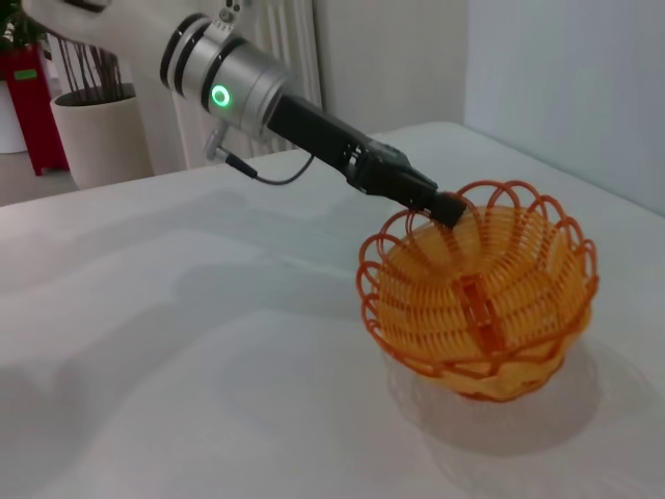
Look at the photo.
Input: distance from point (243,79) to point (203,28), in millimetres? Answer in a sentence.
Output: The direct distance between point (243,79) and point (203,28) works out to 42 millimetres.
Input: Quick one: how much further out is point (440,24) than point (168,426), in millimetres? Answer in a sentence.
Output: Point (440,24) is farther from the camera than point (168,426) by 587 millimetres.
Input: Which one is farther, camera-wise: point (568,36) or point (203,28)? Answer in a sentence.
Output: In terms of distance to the camera, between point (568,36) and point (203,28) the larger belongs to point (568,36).
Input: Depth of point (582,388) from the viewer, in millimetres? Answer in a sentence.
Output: Measured from the camera, point (582,388) is 372 millimetres away.
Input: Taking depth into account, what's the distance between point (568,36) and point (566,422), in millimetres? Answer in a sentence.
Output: From point (568,36) to point (566,422) it is 420 millimetres.
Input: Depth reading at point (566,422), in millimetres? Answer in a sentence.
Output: Point (566,422) is at a depth of 348 millimetres.
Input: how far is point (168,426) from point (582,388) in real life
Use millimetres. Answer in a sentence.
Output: The segment joining point (582,388) and point (168,426) has a length of 243 millimetres.
